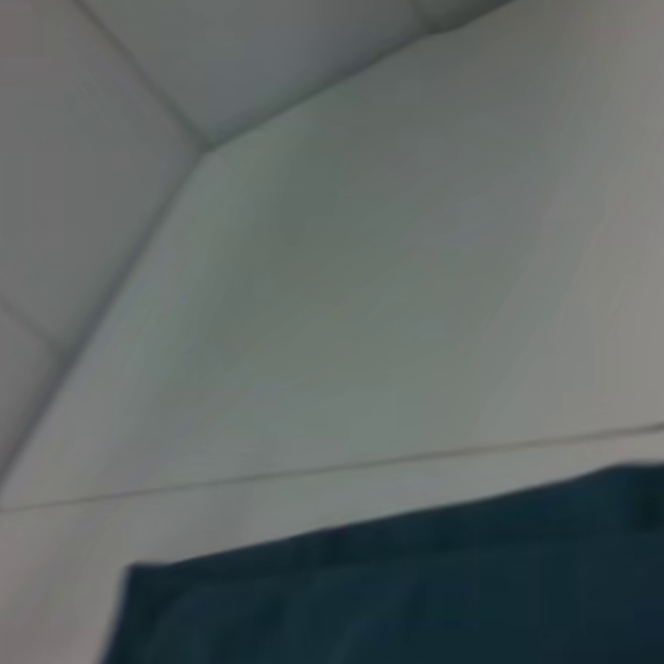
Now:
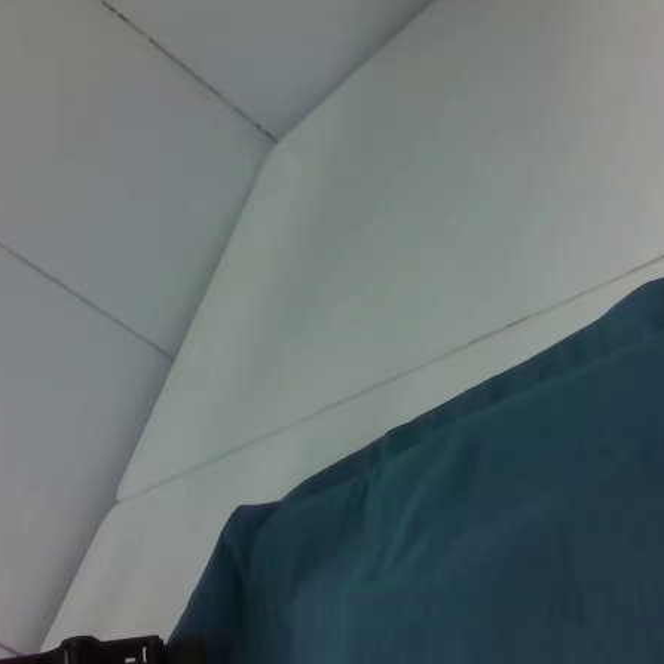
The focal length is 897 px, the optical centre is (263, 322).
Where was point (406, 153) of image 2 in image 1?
[357, 213]
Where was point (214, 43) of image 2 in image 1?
[166, 36]
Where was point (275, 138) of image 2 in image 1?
[208, 145]
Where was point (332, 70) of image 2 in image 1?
[282, 90]
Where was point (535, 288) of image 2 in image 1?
[495, 423]
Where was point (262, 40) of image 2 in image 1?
[216, 45]
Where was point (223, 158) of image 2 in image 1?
[154, 156]
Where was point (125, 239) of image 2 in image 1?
[38, 228]
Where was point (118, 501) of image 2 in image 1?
out of view
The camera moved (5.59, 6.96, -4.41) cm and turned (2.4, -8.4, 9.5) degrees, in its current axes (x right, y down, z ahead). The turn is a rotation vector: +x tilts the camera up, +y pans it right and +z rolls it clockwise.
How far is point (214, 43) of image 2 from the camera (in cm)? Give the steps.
Same point in image 1: (166, 36)
Lens distortion: small
Corrected for the turn = (166, 36) rotated by (-2.4, 8.4, -9.5) degrees = (256, 88)
Parallax in y = 88 - 43 = 45 px
Pixels from centre = 88 - 322 = -234 px
Depth = (focal length * move down - pixels from centre * move ahead) / parallax = (897 * 6.96 - (-234) * (-4.41)) / 45 = (6243.12 - 1031.94) / 45 = 5211.18 / 45 = 115.8 cm
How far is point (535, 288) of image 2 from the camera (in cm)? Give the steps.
Same point in image 1: (495, 423)
Lens distortion: small
Corrected for the turn = (495, 423) rotated by (-2.4, 8.4, -9.5) degrees = (661, 414)
Parallax in x = 661 - 535 = 126 px
Pixels from centre = 661 - 263 = 398 px
Depth = (focal length * move right - pixels from centre * move ahead) / parallax = (897 * 5.59 - 398 * (-4.41)) / 126 = (5014.23 - (-1755.18)) / 126 = 6769.41 / 126 = 53.7 cm
